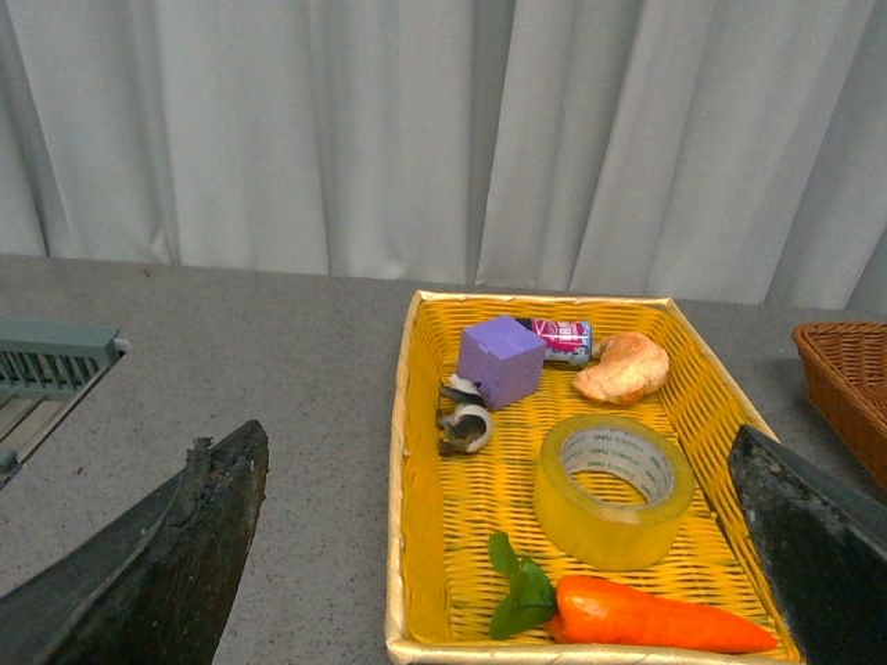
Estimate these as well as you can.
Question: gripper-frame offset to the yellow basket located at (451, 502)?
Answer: 0.3 centimeters to the left / 25.7 centimeters down / 23.1 centimeters forward

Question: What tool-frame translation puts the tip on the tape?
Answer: 10.5 centimeters to the right / 23.2 centimeters down / 17.5 centimeters forward

